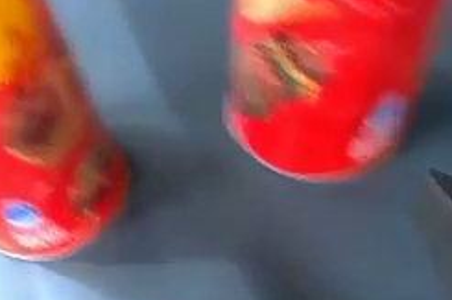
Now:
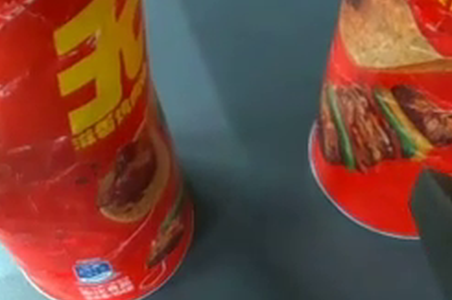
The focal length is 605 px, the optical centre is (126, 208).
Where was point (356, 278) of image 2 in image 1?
[273, 219]
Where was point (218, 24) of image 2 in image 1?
[146, 8]
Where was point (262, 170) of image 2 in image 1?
[188, 132]
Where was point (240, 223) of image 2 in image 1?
[170, 179]
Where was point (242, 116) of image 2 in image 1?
[169, 87]
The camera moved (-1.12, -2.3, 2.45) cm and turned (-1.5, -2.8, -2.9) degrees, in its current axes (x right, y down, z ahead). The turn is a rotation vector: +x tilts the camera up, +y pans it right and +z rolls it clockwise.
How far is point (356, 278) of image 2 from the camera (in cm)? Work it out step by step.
In image 1: (273, 219)
Lens distortion: small
Corrected for the turn = (273, 219) rotated by (1.5, 2.8, 2.9) degrees = (304, 211)
Disparity in y = 211 − 278 = -67 px
Pixels from centre = 211 − 208 = 3 px
Depth = (focal length × move down − pixels from centre × move ahead) / disparity = (605 × (-2.3) − 3 × 2.45) / (-67) = (-1391.5 − 7.35) / (-67) = -1398.85 / (-67) = 20.9 cm
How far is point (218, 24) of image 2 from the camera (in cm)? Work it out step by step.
In image 1: (146, 8)
Lens distortion: small
Corrected for the turn = (146, 8) rotated by (1.5, 2.8, 2.9) degrees = (187, -8)
Disparity in y = -8 − 24 = -32 px
Pixels from centre = -8 − 208 = -216 px
Depth = (focal length × move down − pixels from centre × move ahead) / disparity = (605 × (-2.3) − (-216) × 2.45) / (-32) = (-1391.5 − (-529.2)) / (-32) = -862.3 / (-32) = 26.9 cm
